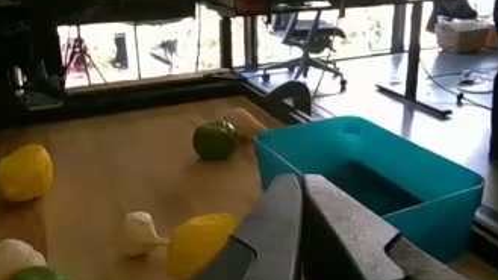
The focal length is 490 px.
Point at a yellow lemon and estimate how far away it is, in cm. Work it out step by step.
Pixel: (24, 170)
Opposite edges: (24, 146), (24, 200)
Span in pixels = 200 - 146 = 54 px
Physical span: about 5.4 cm
Depth = focal length * physical span / span in pixels = 490 * 5.4 / 54 = 49.0 cm
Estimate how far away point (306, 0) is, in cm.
256.6
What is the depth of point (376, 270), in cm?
6.4
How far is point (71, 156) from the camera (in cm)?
59.9
